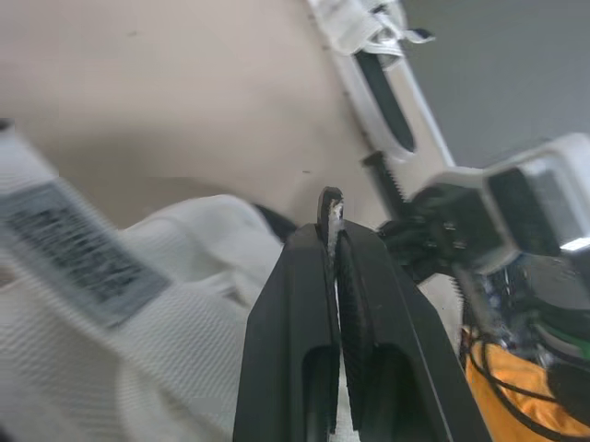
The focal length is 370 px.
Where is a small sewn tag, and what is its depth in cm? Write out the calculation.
Pixel: (53, 234)
Edges: (8, 194), (138, 310)
Size in the image = √((138 − 8)² + (310 − 194)²) = 174 px
Physical size ≈ 3.7 cm
Depth = focal length × physical size / size in the image = 370 × 3.7 / 174 = 7.9 cm
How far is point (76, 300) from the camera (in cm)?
7.4
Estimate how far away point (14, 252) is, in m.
0.071
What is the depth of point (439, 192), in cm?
19.2
